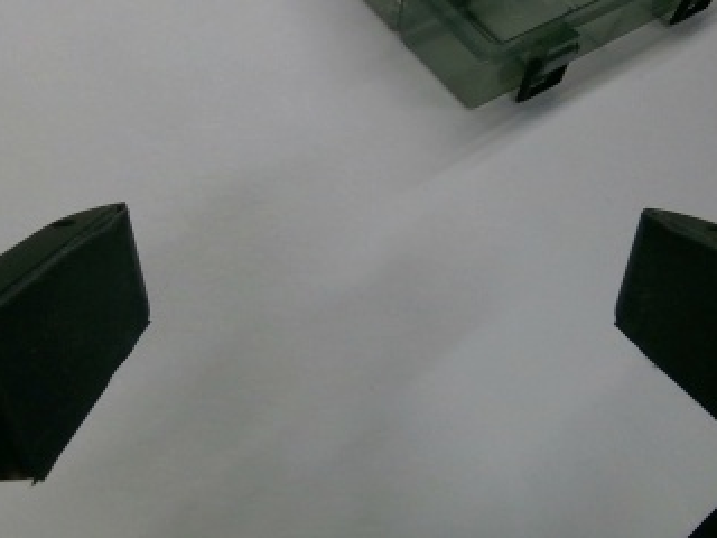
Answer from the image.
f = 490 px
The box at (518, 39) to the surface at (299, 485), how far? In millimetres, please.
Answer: roughly 200 mm
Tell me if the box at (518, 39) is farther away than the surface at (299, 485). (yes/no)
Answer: yes
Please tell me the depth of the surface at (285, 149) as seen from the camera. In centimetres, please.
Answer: roughly 22.5 cm
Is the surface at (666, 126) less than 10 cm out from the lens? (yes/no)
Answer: no
